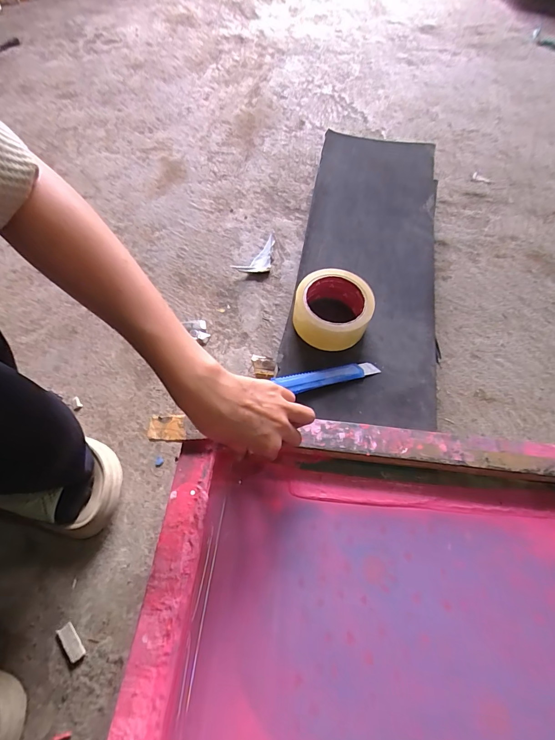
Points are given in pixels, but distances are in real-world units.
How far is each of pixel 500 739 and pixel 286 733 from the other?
173 millimetres

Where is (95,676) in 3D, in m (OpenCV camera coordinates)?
(-0.181, 0.304, 0.343)

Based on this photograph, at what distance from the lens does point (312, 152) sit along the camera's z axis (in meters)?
0.750

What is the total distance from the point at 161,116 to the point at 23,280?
553mm

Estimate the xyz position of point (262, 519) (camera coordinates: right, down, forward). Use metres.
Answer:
(-0.015, 0.150, 0.348)

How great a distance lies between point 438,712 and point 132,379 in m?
0.487

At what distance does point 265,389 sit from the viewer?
0.313m

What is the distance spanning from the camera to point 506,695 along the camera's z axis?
0.293 m

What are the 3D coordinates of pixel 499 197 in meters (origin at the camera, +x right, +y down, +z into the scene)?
(0.443, -0.345, 0.690)

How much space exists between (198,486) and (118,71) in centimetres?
119.1

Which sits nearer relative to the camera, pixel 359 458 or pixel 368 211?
pixel 359 458

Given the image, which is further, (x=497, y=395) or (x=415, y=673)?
(x=497, y=395)

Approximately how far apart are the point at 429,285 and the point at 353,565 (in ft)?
1.227

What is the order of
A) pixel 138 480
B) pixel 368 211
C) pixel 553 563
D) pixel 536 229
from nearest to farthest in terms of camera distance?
pixel 553 563, pixel 138 480, pixel 368 211, pixel 536 229

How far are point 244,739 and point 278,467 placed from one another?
0.214 m

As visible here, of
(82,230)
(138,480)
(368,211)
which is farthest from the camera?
(368,211)

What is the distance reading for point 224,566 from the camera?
324mm

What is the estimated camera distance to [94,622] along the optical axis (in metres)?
0.365

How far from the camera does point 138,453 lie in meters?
0.450

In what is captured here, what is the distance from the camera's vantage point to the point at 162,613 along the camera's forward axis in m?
0.290

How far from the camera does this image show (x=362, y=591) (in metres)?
0.322

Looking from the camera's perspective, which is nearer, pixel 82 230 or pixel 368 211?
pixel 82 230

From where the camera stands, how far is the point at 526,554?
34.5 cm
